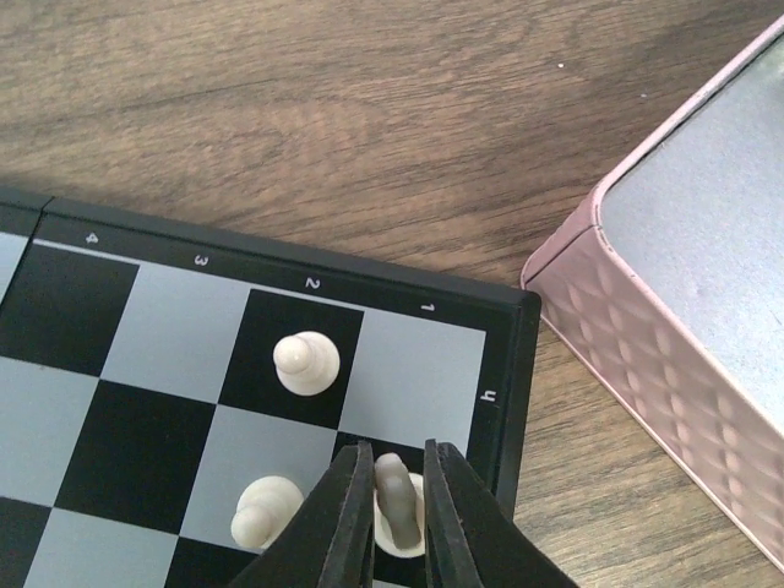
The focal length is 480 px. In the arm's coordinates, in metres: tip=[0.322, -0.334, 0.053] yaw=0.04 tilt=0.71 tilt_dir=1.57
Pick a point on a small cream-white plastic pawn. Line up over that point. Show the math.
Small cream-white plastic pawn: at (271, 501)
Going straight down, the gripper lands at: (399, 473)
Error right in the image: about -0.028 m
Error up in the image: about -0.007 m
Image right, in the arm's axes = (cos(yaw), sin(yaw)) = (cos(0.04), sin(0.04)) = (0.999, 0.040)
Image up, in the arm's axes = (-sin(yaw), cos(yaw)) = (-0.040, 0.999)
Move = error right * image right + error up * image up = -0.028 * (0.999, 0.040) + (-0.007) * (-0.040, 0.999) = (-0.028, -0.008) m
New position = tip + move = (0.322, -0.334) + (-0.028, -0.008) = (0.294, -0.342) m
Distance to move = sqrt((-0.028)^2 + (-0.008)^2) = 0.029 m
Lined up before moving (within 0.02 m)? 0.029 >= 0.02, so no
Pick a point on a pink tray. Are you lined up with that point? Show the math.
Pink tray: at (659, 278)
Going straight down, the gripper lands at: (399, 473)
Error right in the image: about 0.082 m
Error up in the image: about 0.053 m
Image right, in the arm's axes = (cos(yaw), sin(yaw)) = (cos(0.04), sin(0.04)) = (0.999, 0.040)
Image up, in the arm's axes = (-sin(yaw), cos(yaw)) = (-0.040, 0.999)
Move = error right * image right + error up * image up = 0.082 * (0.999, 0.040) + 0.053 * (-0.040, 0.999) = (0.080, 0.056) m
New position = tip + move = (0.322, -0.334) + (0.080, 0.056) = (0.402, -0.278) m
Distance to move = sqrt(0.080^2 + 0.056^2) = 0.098 m
Lined up (within 0.02 m)? 0.098 >= 0.02, so no
